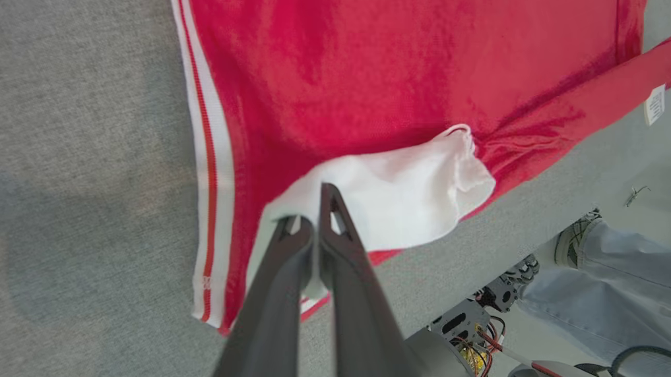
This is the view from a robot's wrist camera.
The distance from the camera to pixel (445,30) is 7.6 inches.
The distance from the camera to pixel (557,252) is 40.7 inches.
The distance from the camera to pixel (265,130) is 6.1 inches.
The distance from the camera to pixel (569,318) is 30.7 inches.
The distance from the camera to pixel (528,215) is 11.6 inches.
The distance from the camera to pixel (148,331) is 6.1 inches.
